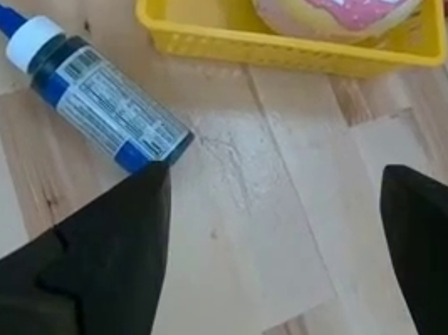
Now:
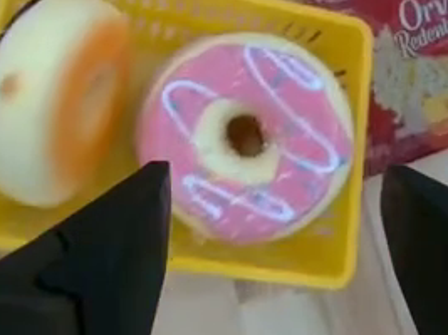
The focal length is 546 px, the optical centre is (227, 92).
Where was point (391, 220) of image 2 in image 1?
on the gripper
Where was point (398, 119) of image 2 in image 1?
out of view
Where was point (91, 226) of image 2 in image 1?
on the gripper
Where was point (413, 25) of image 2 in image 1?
out of view
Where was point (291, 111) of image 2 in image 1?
out of view
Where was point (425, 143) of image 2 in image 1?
out of view
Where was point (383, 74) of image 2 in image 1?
out of view
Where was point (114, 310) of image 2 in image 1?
on the gripper
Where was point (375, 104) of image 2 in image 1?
out of view
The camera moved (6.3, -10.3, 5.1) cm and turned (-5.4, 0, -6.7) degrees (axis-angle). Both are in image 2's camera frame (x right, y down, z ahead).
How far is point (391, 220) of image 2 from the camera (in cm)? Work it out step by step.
In image 1: it moves with the camera, so can't triangulate
Depth by eye ≈ 10.0 cm
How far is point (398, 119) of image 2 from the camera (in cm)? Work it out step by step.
In image 1: out of view, so can't triangulate
Depth by eye ≈ 28.6 cm
